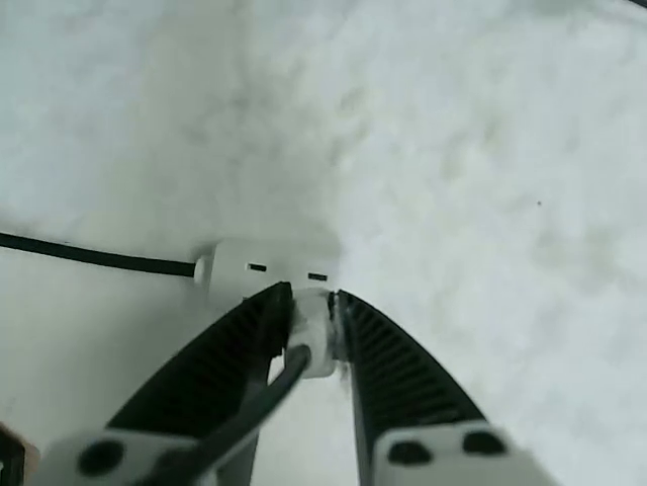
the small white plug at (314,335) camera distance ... 12.0cm
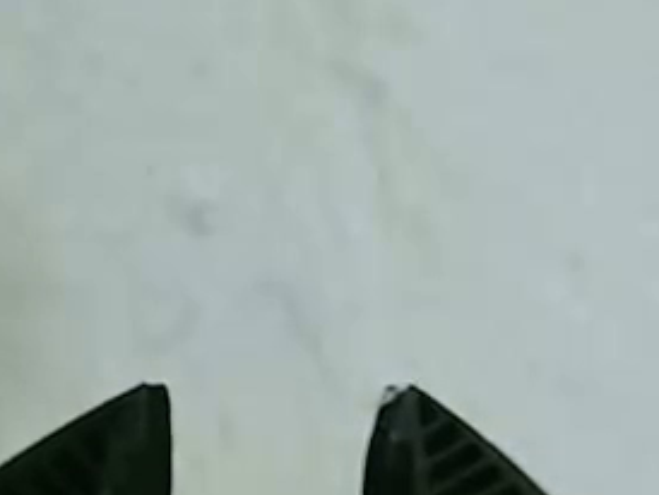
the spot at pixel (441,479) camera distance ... 11.9cm
